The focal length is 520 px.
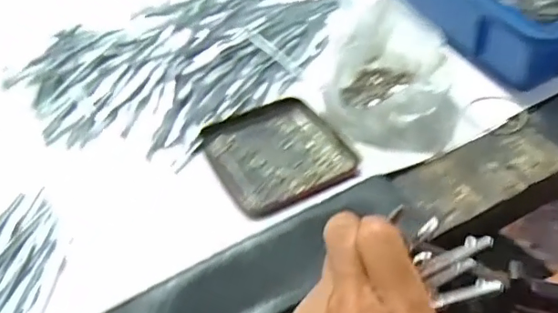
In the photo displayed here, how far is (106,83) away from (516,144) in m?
0.349

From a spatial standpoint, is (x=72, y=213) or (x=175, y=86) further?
(x=175, y=86)

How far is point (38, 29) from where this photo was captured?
77.9cm

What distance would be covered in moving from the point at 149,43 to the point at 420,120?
267mm

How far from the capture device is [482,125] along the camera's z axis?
42.0 centimetres

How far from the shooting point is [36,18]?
77.5cm

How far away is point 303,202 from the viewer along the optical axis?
1.192ft

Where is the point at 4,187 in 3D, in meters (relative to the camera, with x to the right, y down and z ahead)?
(-0.205, 0.023, 0.388)

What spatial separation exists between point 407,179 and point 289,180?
8.6 cm

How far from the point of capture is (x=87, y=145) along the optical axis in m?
0.420

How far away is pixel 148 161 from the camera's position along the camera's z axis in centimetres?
40.1

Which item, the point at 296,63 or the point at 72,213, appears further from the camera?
the point at 296,63

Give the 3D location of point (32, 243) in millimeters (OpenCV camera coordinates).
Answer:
(-166, 58, 349)

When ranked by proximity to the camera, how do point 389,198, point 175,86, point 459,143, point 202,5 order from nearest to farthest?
point 389,198, point 459,143, point 175,86, point 202,5

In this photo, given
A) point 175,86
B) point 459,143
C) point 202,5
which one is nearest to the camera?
point 459,143

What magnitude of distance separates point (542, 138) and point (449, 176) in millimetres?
92

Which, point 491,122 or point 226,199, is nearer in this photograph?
point 226,199

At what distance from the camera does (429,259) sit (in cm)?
21.8

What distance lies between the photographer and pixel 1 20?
758mm

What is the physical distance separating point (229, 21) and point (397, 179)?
25.7cm

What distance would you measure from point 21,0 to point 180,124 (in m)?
0.490

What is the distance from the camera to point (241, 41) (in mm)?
491

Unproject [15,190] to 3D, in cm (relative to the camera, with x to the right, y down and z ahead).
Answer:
(-19.6, 2.6, 38.8)
